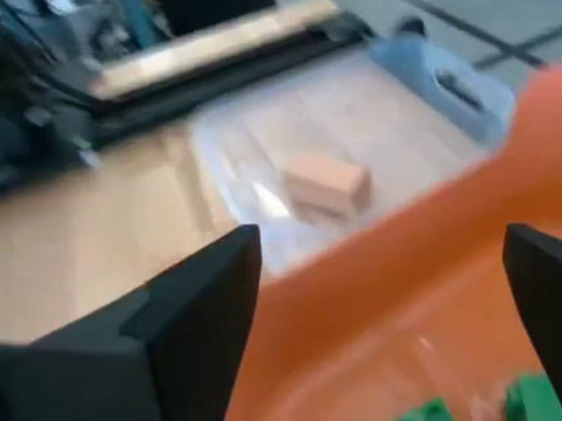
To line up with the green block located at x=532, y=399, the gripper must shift right.
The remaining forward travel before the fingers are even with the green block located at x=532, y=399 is 55 millimeters.
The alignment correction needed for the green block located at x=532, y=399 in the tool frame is 71 millimeters to the right and 111 millimeters down.
